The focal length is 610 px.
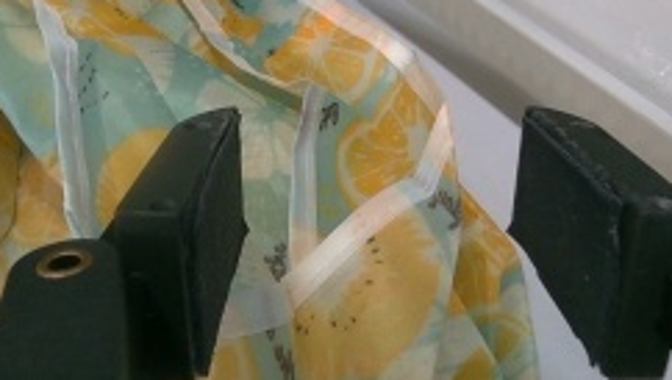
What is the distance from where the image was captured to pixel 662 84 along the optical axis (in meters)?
0.182

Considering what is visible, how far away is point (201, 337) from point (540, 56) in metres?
0.127

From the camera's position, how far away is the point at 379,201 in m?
0.129

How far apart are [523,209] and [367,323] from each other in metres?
0.038

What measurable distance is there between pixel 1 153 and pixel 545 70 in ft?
0.707

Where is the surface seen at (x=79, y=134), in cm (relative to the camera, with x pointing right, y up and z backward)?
(-6.2, 1.4, -14.5)

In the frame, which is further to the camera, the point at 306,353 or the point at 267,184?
the point at 267,184

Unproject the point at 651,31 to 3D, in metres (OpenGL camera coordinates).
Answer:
(0.102, 0.051, -0.189)

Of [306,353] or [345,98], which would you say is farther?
[345,98]

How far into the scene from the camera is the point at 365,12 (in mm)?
233

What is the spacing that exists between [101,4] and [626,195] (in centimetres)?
17.8

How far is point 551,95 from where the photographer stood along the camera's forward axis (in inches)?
7.03

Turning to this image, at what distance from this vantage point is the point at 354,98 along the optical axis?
0.575ft

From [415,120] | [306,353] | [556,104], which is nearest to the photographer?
[306,353]

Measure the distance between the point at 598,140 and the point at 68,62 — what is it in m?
0.127

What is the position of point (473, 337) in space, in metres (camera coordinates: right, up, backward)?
(0.029, -0.030, -0.129)

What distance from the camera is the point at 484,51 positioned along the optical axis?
0.196 meters

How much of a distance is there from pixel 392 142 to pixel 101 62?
79 mm

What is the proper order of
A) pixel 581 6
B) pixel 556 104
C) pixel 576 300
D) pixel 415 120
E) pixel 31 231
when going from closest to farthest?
pixel 576 300 → pixel 415 120 → pixel 556 104 → pixel 581 6 → pixel 31 231

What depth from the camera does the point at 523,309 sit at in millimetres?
170

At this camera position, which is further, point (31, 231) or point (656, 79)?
point (31, 231)

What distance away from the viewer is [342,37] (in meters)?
0.188

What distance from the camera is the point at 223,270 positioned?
9.1cm
